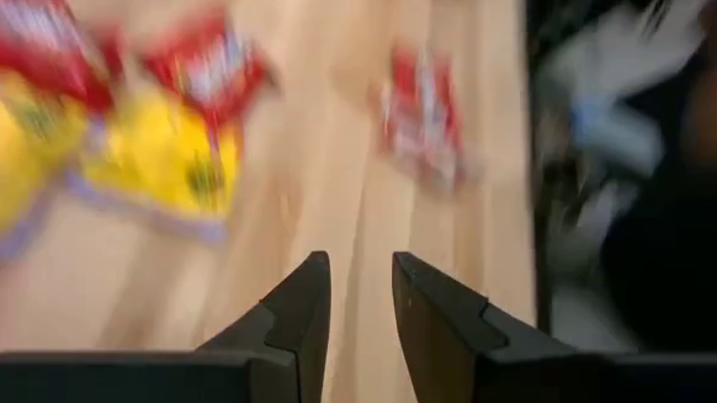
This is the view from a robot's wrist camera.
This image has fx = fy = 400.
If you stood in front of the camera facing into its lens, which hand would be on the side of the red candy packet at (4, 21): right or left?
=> right
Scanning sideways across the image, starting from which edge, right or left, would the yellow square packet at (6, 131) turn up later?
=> right
